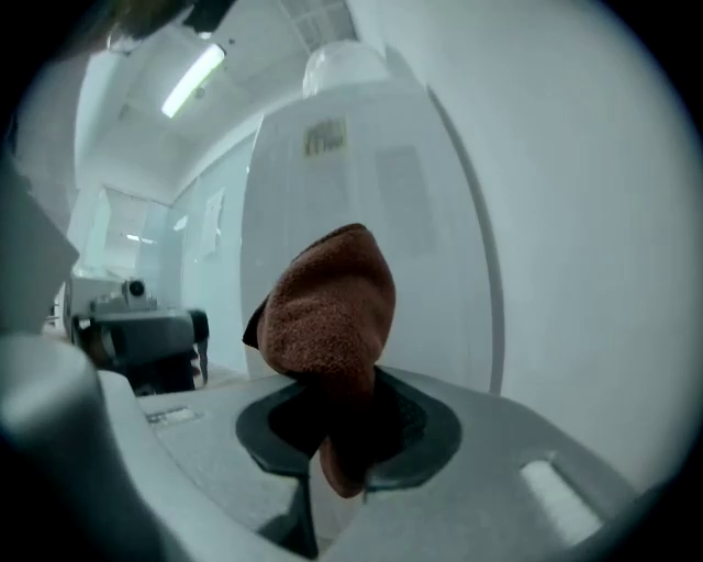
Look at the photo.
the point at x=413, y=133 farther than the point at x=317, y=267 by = 0.06m.
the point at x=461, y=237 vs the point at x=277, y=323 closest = The point at x=277, y=323.
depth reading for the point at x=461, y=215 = 0.14m.
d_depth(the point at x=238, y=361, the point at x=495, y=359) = 1.00m.
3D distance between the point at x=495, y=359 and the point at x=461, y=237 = 0.12m.
